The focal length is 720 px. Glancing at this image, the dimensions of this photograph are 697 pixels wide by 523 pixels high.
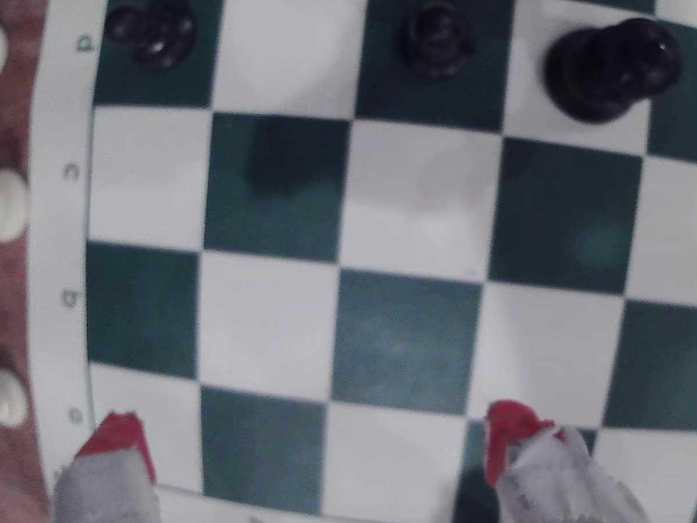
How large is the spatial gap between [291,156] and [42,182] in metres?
0.078

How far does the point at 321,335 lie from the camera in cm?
18.7

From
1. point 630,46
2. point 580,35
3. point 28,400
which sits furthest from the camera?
point 28,400

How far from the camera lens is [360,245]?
181mm

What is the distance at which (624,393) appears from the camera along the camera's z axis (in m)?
0.179

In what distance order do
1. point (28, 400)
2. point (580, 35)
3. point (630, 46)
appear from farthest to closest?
point (28, 400)
point (580, 35)
point (630, 46)

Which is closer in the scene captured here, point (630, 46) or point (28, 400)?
point (630, 46)

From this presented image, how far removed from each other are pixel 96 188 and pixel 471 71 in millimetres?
107

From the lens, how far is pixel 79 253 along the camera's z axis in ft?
0.632

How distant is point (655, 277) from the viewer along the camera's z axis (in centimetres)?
17.3

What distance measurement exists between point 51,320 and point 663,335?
177 mm

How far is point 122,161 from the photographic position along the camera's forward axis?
0.186 m

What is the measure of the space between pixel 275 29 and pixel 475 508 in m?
0.142

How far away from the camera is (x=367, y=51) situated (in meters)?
0.172

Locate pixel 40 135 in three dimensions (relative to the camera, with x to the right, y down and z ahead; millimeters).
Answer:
(-93, -37, 188)

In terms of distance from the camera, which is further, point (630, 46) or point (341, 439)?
point (341, 439)

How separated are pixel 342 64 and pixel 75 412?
0.131 meters

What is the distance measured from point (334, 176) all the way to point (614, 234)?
7.3 cm

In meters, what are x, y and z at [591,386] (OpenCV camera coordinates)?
(0.064, 0.034, 0.180)

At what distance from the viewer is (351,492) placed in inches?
7.63

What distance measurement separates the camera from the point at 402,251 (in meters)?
0.180

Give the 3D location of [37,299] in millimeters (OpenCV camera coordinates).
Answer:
(-97, 11, 198)
